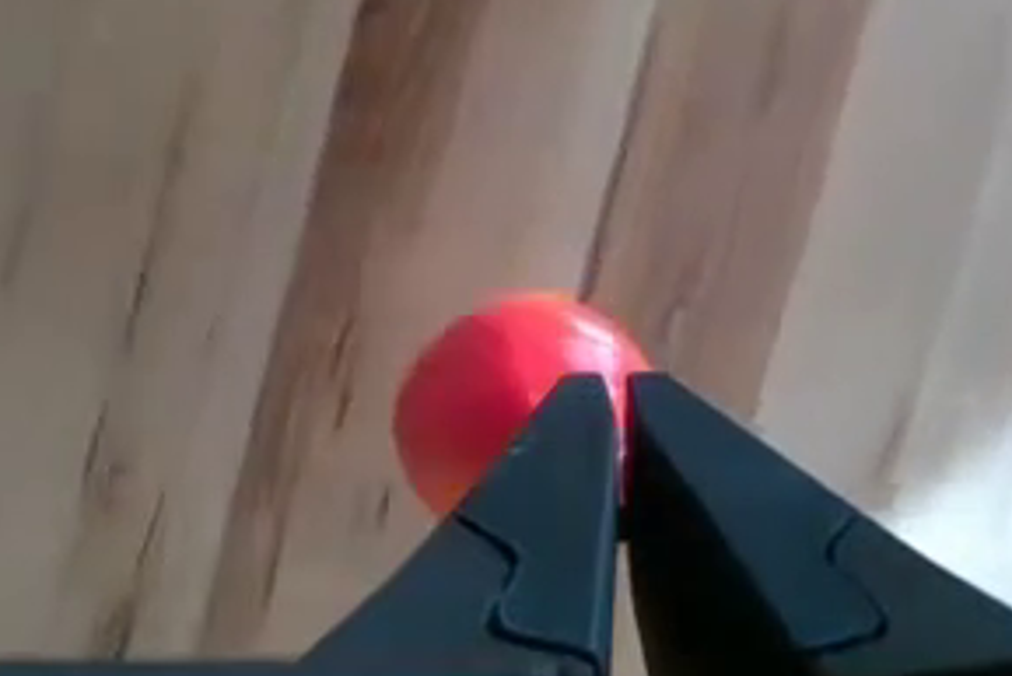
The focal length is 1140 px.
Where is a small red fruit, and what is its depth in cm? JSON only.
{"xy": [527, 341], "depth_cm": 12.3}
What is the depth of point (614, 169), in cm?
16.1
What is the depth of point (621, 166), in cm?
16.1
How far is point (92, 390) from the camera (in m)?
0.125
